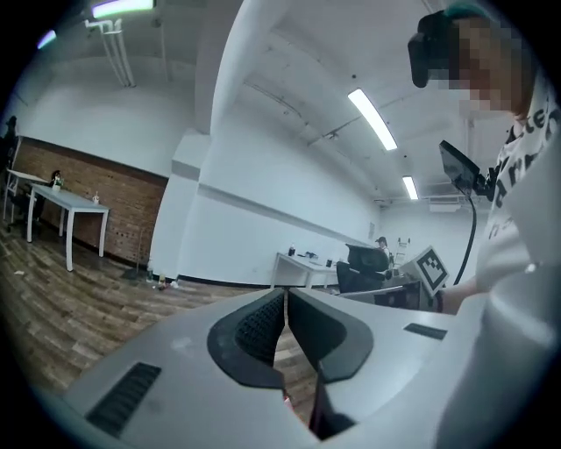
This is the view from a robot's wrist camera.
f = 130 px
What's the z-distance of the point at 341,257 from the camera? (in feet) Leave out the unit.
11.2
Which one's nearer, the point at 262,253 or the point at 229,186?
point at 229,186
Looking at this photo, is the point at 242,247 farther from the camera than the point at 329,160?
No.
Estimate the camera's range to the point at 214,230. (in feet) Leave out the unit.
6.3
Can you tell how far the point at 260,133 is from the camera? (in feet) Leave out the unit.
6.8
